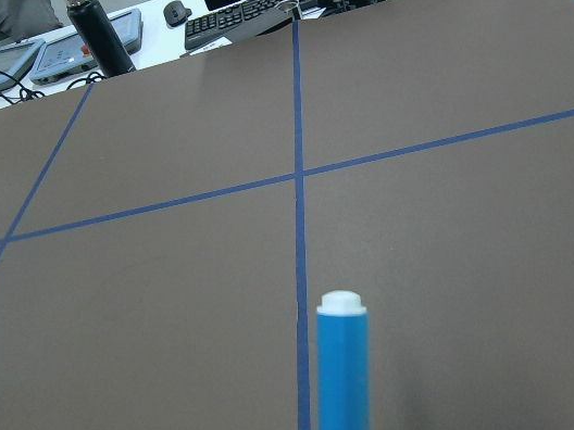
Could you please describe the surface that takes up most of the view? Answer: It is a flat, plain brownish-grey surface marked with straight blue lines.
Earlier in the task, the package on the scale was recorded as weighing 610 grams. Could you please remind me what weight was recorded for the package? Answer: 610 grams
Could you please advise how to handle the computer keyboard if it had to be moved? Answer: Lift it gently by its edges, avoid pressing the keys, and take care not to pull on any cables nearby.
In three-dimensional space, how far apart are the spot @ [342, 381] and point [137, 96] in m? Roughly is fine. Format: JSON Answer: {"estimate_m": 0.79}
The spot @ [342, 381] further away than point [513, 126]? Format: JSON Answer: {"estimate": false}
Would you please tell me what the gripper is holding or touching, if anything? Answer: No gripper jaws are clearly visible, so I can't tell whether anything is being held.
Point [263, 116] and point [176, 30]: which one is nearer to the camera? Format: JSON Answer: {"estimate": "point [263, 116]"}
